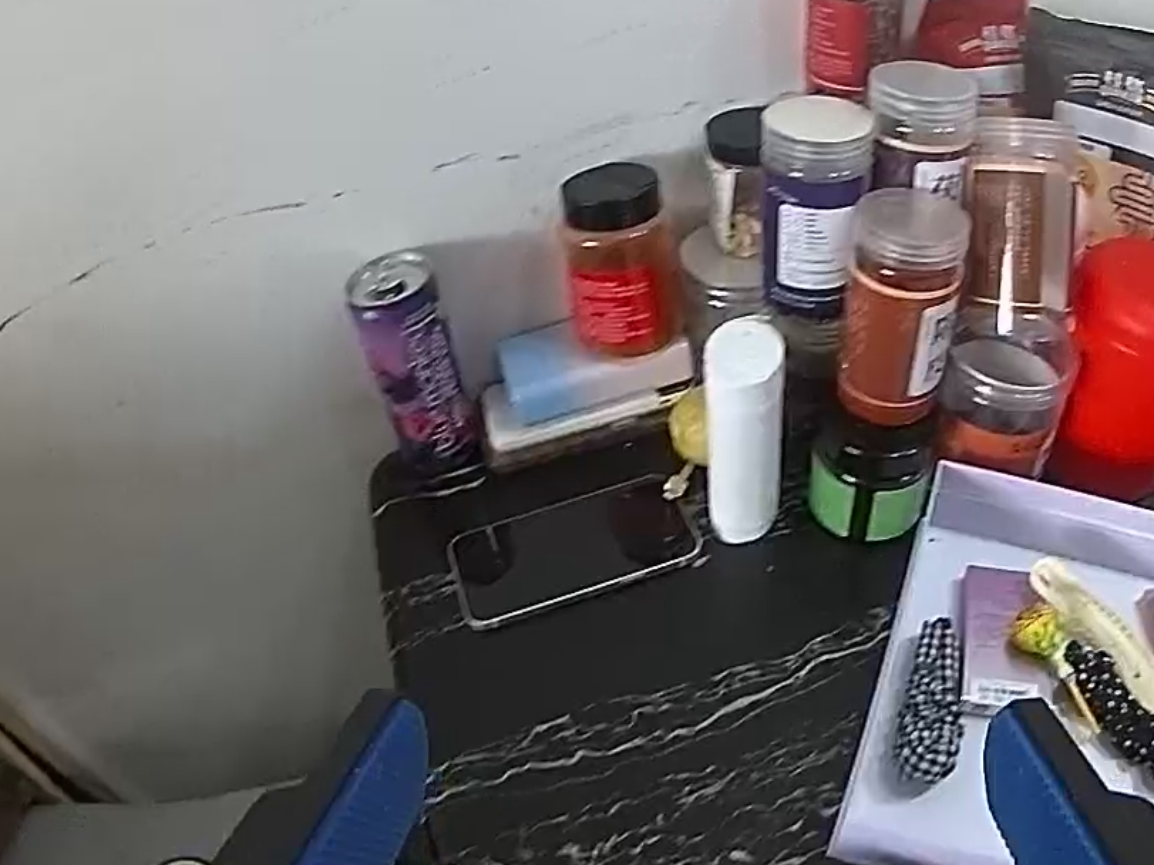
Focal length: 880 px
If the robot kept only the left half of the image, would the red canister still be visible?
No.
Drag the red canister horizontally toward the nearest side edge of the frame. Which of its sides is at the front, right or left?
Right.
